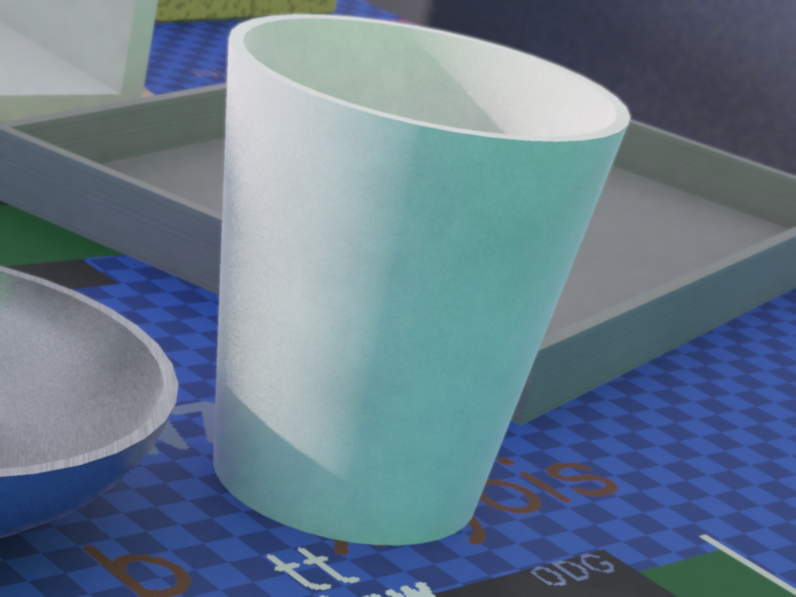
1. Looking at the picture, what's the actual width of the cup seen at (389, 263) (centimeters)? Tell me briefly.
Close to 7.3 centimetres.
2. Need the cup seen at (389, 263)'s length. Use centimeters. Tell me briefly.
I make the cup seen at (389, 263) about 12.3 centimetres.
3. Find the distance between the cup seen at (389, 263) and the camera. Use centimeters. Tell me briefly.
Around 42.5 centimetres.
